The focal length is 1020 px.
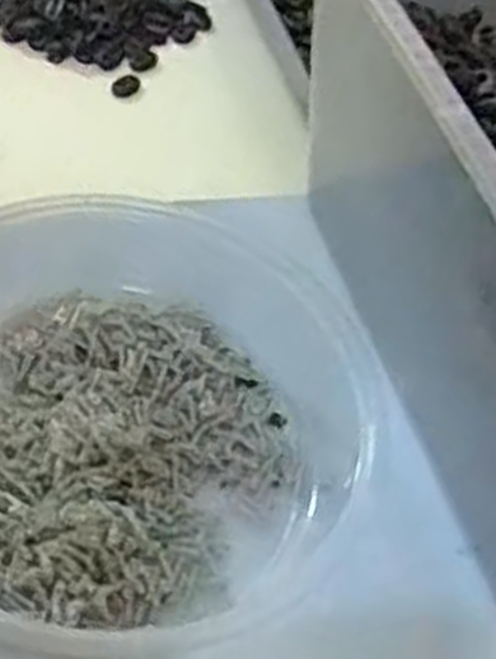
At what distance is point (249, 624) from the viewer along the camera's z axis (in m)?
0.349

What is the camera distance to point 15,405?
0.380 meters

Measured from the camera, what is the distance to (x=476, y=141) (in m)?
0.300

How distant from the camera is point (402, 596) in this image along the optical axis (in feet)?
1.193

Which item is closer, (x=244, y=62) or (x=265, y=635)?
(x=265, y=635)

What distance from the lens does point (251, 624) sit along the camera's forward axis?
13.74 inches

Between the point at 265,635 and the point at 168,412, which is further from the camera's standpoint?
the point at 168,412

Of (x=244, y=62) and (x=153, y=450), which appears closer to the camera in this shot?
(x=153, y=450)

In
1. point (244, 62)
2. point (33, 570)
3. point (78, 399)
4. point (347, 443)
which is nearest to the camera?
point (33, 570)

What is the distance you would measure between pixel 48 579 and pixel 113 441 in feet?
0.173

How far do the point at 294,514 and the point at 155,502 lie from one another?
2.08 inches

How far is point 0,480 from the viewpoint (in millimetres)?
350

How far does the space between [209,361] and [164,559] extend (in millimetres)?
89

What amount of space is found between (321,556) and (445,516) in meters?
0.051

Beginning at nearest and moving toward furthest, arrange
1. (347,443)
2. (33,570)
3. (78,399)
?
(33,570)
(78,399)
(347,443)

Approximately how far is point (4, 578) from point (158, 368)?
0.103 meters

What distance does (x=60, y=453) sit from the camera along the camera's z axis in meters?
0.350

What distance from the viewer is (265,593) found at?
1.172ft

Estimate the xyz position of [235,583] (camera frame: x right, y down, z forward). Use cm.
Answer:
(-0.4, 8.9, 35.7)

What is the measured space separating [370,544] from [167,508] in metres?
0.076

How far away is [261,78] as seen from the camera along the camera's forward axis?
0.706 meters

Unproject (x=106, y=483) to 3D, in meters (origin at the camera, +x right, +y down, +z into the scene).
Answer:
(-0.049, 0.053, 0.349)

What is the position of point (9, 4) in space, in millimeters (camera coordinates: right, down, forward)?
(-167, -228, 702)
